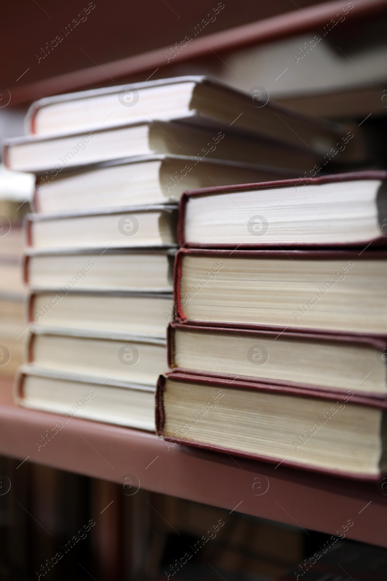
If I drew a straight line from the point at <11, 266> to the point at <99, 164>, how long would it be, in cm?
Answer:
18.8 centimetres.
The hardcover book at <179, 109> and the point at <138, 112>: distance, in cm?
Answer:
3.6 centimetres.
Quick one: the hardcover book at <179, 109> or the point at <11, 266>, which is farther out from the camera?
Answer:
The point at <11, 266>.
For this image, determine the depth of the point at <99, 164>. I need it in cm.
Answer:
51.8 centimetres.
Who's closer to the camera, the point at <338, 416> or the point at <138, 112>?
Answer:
The point at <338, 416>.
